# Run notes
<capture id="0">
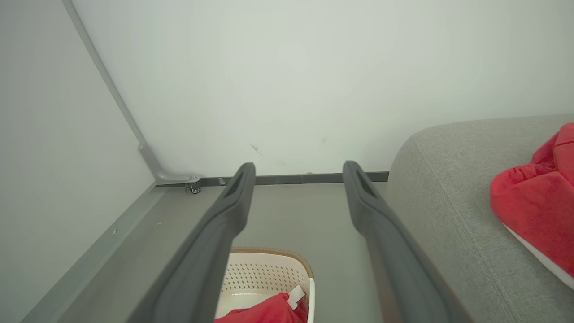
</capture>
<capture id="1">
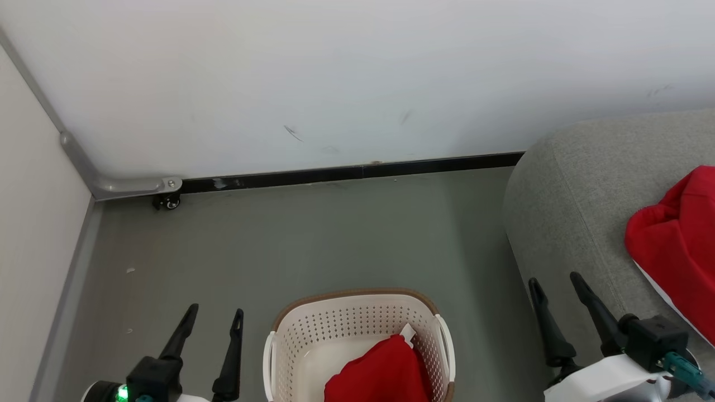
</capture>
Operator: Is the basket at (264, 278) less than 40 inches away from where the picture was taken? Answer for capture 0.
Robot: yes
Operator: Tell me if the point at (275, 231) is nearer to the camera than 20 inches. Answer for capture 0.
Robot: no
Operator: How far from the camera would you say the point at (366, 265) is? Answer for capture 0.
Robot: Roughly 25.4 inches.
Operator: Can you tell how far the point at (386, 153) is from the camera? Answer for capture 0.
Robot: I'd estimate 32.6 inches.
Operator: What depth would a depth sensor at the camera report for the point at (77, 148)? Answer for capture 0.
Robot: Roughly 29.4 inches.
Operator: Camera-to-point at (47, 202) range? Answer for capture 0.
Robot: That's 25.7 inches.
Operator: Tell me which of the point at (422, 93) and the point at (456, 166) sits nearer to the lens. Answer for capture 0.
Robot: The point at (456, 166), it seems.
